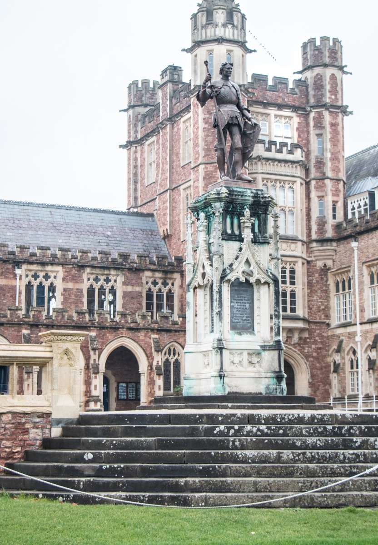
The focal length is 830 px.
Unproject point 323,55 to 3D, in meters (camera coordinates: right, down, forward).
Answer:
(7.00, -11.32, 43.25)

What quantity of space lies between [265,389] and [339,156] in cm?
2788

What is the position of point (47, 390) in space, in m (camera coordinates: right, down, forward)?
(-2.53, 2.11, 14.80)

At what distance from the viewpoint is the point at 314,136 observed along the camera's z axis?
42750mm

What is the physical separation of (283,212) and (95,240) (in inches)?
391

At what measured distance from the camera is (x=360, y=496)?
1173cm

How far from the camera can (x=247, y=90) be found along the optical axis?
41031 millimetres

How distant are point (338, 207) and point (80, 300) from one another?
1382 cm

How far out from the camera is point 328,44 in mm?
43250

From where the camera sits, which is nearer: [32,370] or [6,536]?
[6,536]

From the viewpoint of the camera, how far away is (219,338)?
1653 cm

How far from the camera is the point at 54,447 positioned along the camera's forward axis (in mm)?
13930

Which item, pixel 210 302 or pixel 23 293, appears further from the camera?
pixel 23 293

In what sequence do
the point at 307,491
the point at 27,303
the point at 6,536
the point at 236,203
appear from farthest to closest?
the point at 27,303 > the point at 236,203 > the point at 307,491 > the point at 6,536

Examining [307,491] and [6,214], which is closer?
[307,491]

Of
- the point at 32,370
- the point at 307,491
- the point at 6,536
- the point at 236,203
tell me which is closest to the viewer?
the point at 6,536

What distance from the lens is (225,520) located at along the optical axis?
10.7 metres

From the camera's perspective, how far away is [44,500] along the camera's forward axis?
11.9 m

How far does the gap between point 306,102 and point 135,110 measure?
12096 mm

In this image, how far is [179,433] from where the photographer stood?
1323cm

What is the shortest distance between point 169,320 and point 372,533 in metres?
28.8

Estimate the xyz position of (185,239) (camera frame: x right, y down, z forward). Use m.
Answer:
(-0.20, -1.67, 42.03)

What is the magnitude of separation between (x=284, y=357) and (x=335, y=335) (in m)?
2.88
